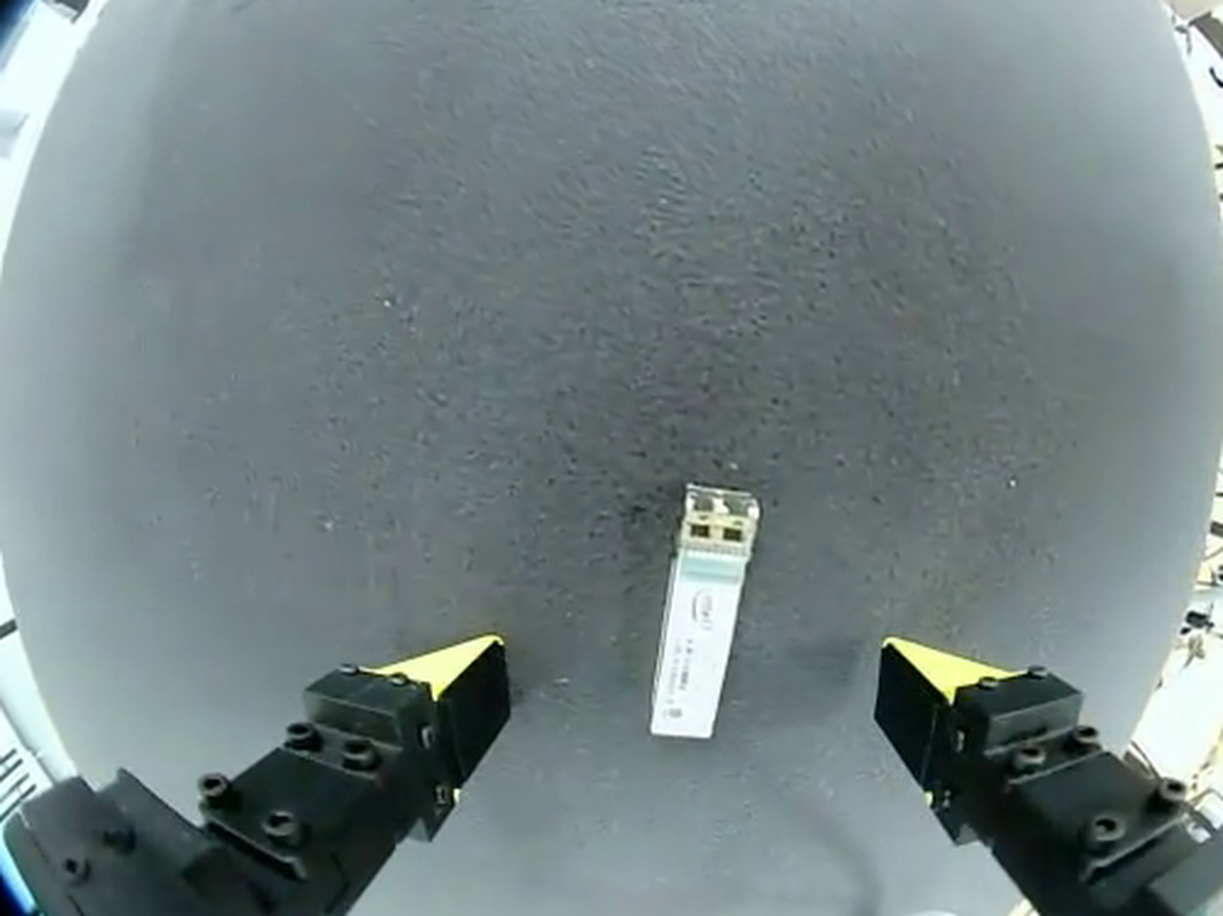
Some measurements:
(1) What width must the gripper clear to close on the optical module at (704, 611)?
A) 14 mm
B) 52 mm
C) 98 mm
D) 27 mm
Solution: A
